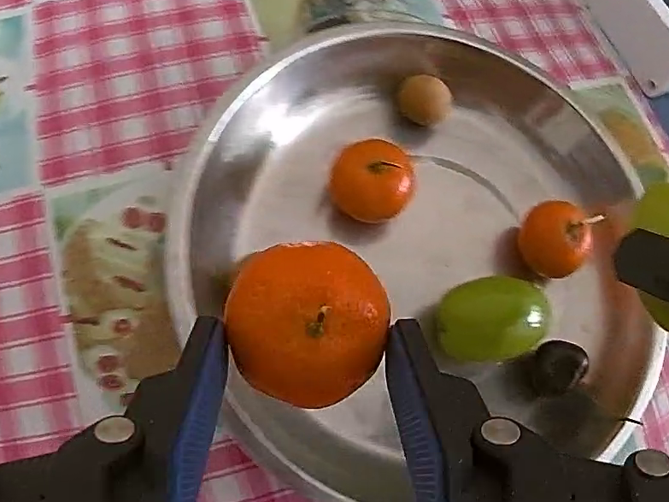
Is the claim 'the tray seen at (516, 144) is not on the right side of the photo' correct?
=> no
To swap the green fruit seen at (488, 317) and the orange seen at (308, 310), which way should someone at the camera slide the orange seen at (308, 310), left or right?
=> right
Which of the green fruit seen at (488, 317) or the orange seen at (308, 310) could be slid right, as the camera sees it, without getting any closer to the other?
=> the green fruit
